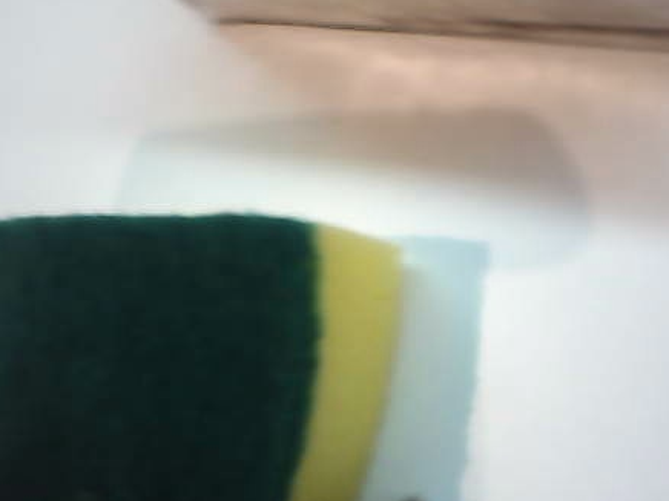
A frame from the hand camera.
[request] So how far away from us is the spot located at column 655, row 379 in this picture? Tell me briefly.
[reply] About 9.1cm from the camera.
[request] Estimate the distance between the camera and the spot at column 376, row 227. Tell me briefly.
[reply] About 11.4cm from the camera.
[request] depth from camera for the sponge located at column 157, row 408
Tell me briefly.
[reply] The depth is 9.7cm.
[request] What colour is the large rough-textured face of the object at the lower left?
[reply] Dark green
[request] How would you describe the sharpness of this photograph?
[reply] The photograph is noticeably blurred.
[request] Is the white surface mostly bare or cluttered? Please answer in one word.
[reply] Bare
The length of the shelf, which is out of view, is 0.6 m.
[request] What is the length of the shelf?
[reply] 0.6 m
